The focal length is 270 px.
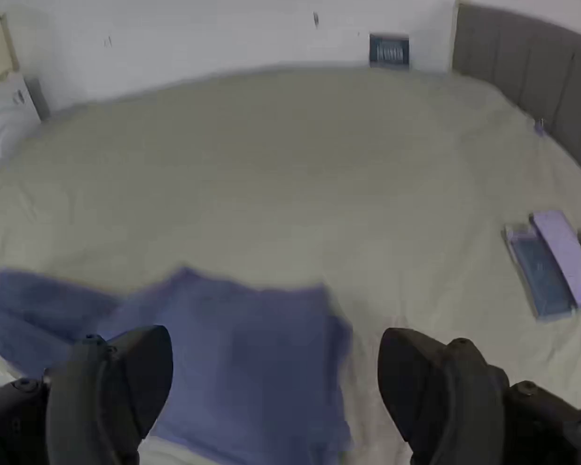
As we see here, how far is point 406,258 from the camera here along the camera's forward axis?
0.965ft

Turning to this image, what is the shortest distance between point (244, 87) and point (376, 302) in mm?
747

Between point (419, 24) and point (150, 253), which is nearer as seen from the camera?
point (150, 253)

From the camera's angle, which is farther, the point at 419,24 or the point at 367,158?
the point at 419,24

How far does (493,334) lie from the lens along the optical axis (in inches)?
8.63

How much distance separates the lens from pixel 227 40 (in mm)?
886

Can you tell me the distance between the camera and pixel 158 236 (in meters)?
0.340

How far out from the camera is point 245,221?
13.76 inches

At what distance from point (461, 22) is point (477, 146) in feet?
2.476

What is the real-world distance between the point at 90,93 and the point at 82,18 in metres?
0.419

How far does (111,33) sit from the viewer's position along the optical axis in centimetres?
80.0

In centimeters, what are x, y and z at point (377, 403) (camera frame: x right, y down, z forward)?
(7.8, 15.3, 20.1)

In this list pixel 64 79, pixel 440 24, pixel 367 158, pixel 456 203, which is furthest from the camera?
pixel 64 79

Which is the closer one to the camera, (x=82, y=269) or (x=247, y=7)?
(x=82, y=269)

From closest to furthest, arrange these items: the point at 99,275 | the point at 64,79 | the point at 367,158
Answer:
the point at 99,275 → the point at 367,158 → the point at 64,79

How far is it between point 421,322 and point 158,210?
0.380m

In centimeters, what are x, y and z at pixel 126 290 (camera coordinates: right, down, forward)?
(-20.2, 7.6, 28.8)

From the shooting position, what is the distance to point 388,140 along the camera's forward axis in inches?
17.68

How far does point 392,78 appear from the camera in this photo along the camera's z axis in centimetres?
72.3

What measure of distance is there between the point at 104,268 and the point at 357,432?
35.7 cm

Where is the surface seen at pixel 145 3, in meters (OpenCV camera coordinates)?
(-0.606, -0.954, 0.728)

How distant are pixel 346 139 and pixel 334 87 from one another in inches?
13.00

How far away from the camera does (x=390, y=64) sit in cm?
93.4
